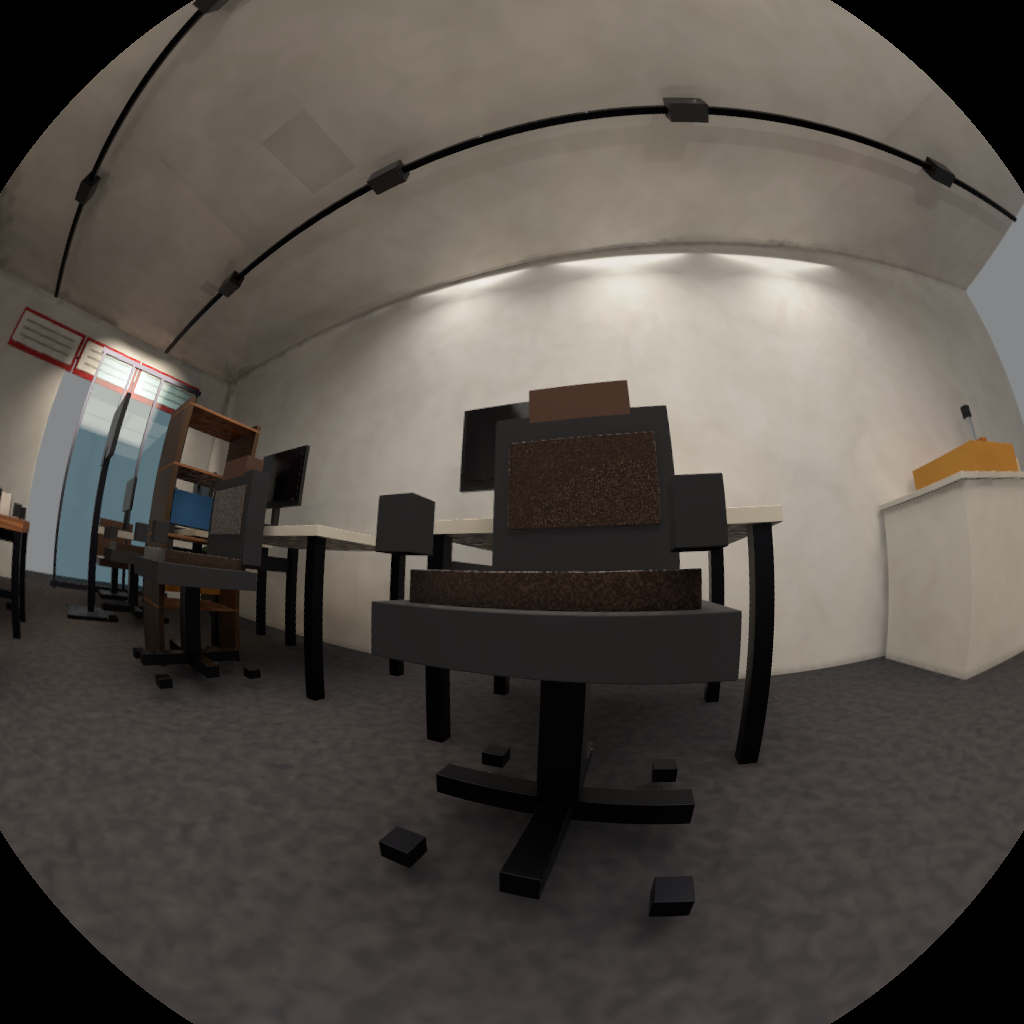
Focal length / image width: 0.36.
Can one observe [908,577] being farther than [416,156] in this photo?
No

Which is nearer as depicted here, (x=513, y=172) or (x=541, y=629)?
(x=541, y=629)

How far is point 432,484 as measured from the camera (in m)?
2.317

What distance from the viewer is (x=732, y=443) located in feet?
5.719

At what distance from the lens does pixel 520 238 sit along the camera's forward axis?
219.8cm

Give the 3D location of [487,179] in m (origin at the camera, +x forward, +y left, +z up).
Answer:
(1.662, 0.159, 2.163)

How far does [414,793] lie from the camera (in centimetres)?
68.7

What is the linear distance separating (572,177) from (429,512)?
8.149ft

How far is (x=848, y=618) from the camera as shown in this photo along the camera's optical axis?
4.371 feet

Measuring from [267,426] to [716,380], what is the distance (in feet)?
13.311

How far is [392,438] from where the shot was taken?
251.0cm

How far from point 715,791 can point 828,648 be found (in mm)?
1423

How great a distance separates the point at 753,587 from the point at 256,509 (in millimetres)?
1866

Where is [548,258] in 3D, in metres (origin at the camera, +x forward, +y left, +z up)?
(2.392, -0.290, 2.012)

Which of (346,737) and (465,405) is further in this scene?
(465,405)

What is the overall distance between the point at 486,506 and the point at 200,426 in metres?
1.847

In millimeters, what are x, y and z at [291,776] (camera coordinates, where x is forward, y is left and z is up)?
(636, 566, -679)

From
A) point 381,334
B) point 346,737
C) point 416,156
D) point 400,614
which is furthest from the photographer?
point 381,334

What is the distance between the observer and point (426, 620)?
452mm

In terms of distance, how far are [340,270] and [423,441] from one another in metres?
1.786

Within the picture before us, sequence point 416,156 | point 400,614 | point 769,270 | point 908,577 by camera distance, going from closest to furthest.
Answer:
point 400,614, point 908,577, point 416,156, point 769,270

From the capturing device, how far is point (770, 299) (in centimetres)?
175.9

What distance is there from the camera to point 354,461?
102.47 inches
